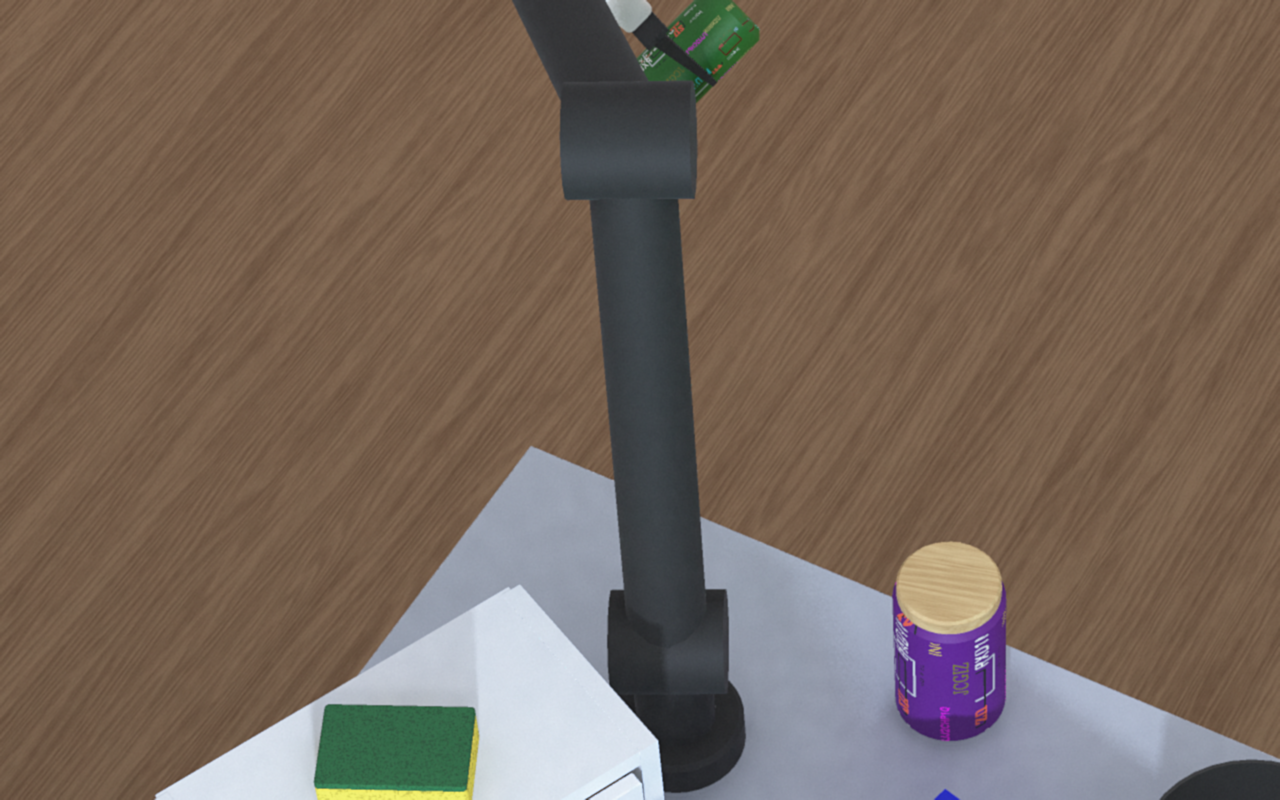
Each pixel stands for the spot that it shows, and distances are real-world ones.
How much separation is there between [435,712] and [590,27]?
0.49m

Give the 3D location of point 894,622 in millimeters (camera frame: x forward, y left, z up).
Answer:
(3121, -192, -168)

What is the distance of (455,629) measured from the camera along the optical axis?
301.5 centimetres

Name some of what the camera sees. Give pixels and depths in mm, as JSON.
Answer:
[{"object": "sponge", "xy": [397, 753], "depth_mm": 2904}]

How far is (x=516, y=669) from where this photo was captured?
9.803 feet

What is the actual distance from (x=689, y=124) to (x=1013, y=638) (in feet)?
5.40

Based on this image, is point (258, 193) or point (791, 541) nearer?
point (791, 541)

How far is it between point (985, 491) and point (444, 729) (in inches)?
62.39

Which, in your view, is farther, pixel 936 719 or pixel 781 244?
pixel 781 244

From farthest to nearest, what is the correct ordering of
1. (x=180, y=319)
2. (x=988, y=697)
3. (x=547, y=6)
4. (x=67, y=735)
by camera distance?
(x=180, y=319), (x=67, y=735), (x=988, y=697), (x=547, y=6)

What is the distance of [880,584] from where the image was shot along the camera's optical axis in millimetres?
4340

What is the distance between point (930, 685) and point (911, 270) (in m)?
1.53

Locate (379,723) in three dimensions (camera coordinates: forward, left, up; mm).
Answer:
(2922, 184, -228)

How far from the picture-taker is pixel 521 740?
2947 mm

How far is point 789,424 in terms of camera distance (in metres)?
4.49

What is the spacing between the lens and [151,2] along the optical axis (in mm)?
4974

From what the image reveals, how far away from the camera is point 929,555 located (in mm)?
3115

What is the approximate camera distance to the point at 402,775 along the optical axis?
9.488ft
